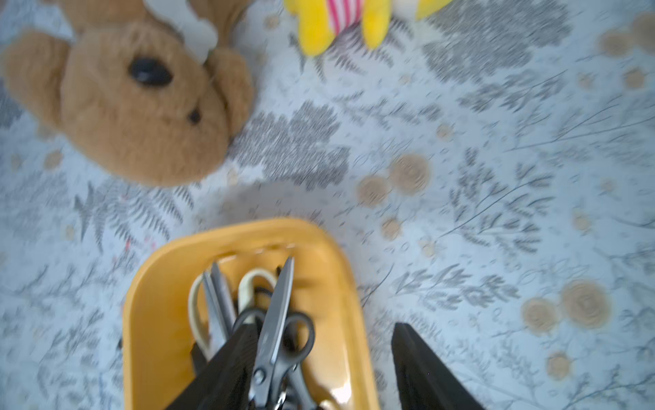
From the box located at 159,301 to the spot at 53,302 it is one hundred fifty-nine millimetres.
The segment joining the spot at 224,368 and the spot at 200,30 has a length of two hundred thirty-one millimetres.
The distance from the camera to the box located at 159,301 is one hundred eighty millimetres.
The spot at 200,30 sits one hundred ninety-two millimetres from the camera.
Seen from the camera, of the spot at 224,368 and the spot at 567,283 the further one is the spot at 567,283.
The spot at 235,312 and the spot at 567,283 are two hundred eighty-nine millimetres apart.
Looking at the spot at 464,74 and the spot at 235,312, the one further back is the spot at 464,74.
